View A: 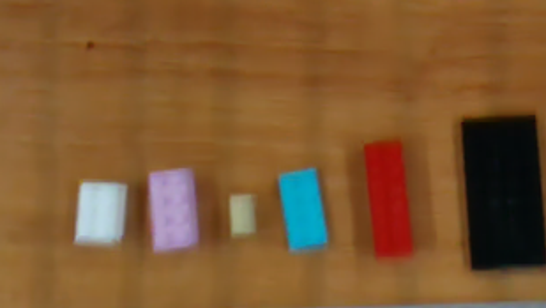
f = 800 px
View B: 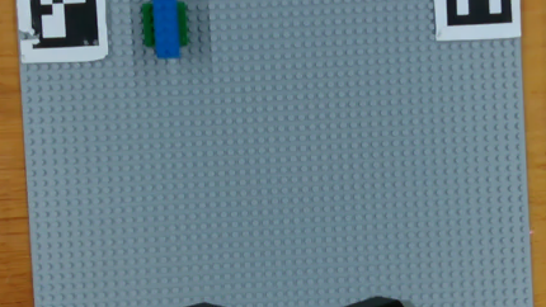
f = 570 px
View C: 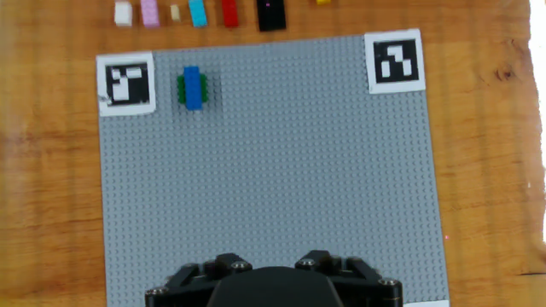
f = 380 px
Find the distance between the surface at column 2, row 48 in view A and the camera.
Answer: 38.6 centimeters
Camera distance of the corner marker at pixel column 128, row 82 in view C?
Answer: 45.6 centimeters
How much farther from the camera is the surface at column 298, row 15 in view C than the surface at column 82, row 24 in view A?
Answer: 8.4 centimeters
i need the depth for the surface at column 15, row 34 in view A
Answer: 38.5 centimeters
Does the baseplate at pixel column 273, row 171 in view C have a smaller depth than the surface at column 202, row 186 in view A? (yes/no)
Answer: No
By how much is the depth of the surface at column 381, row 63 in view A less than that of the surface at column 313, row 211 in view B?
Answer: 9.5 centimeters
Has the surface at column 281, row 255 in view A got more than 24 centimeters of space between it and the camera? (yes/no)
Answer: Yes
